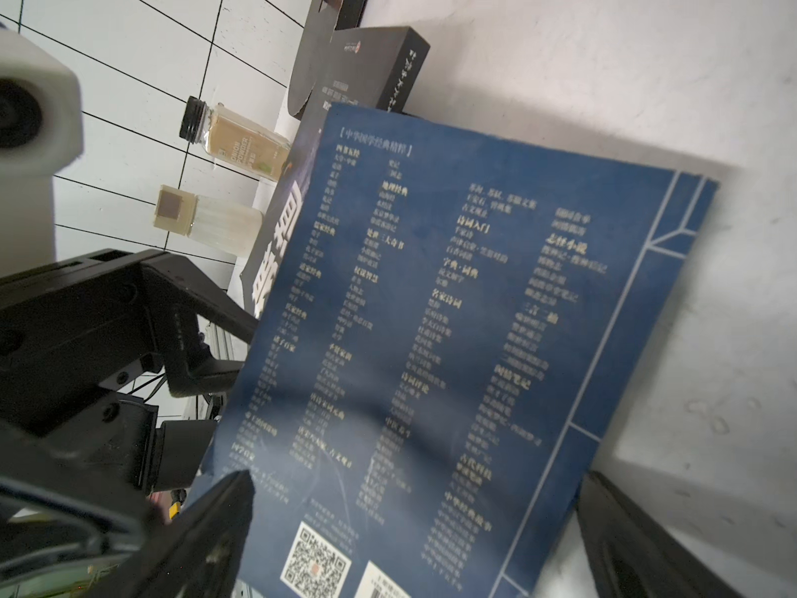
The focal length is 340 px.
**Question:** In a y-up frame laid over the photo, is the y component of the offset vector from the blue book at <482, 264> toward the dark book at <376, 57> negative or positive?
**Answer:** Positive

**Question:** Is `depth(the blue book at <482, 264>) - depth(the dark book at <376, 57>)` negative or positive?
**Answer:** Negative

